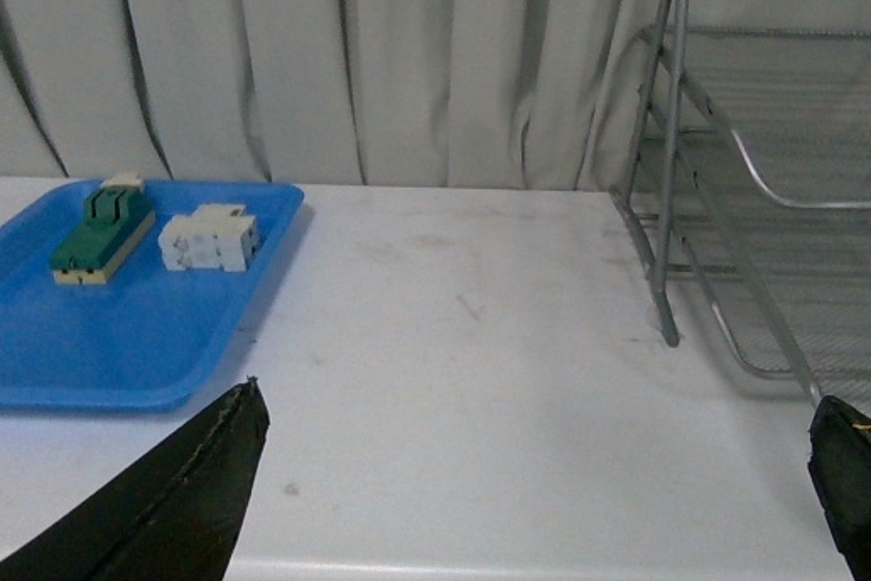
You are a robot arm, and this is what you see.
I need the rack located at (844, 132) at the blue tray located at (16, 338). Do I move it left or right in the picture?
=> left
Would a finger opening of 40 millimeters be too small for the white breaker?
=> yes
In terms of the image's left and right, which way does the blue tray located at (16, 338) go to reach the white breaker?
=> right
